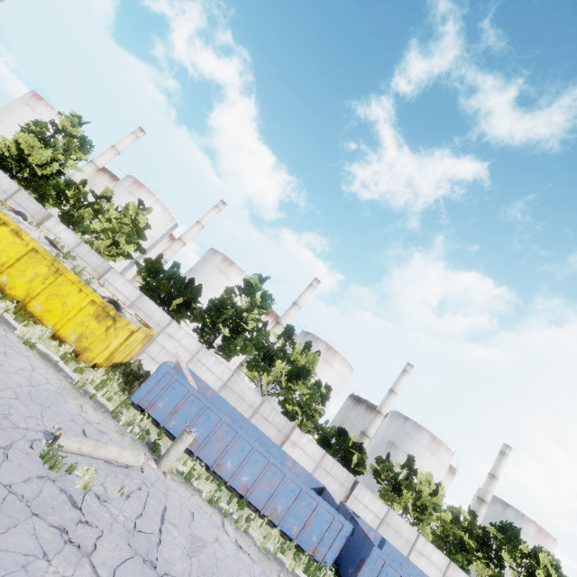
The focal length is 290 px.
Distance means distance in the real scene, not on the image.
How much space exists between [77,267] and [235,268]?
3749 cm

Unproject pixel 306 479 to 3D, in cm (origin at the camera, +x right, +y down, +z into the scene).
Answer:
(106, 1154, 1745)

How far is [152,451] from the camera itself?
35.7 feet

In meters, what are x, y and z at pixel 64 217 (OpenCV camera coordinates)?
(-18.70, -5.91, 24.08)

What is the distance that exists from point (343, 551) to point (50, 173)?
34.0m

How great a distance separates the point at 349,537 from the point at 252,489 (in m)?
6.51

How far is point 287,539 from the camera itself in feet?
42.6

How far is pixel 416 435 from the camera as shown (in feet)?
174

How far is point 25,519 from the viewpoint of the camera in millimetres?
5234

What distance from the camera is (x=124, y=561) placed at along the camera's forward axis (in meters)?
6.02

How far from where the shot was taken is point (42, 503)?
5750 mm

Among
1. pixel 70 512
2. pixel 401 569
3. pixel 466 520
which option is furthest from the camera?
pixel 466 520

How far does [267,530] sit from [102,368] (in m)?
10.8

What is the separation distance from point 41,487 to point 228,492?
348 inches

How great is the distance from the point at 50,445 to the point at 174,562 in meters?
4.12

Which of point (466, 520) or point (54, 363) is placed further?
point (466, 520)

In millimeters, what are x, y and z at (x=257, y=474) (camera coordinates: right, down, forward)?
(-1429, 8550, 13250)

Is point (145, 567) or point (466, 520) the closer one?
point (145, 567)

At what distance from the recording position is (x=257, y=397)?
67.2ft

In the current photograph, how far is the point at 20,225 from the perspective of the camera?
14469 mm

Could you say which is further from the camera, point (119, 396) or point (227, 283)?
point (227, 283)

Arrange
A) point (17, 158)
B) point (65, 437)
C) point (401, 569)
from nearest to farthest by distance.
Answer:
point (65, 437) → point (401, 569) → point (17, 158)

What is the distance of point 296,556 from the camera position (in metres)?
11.1
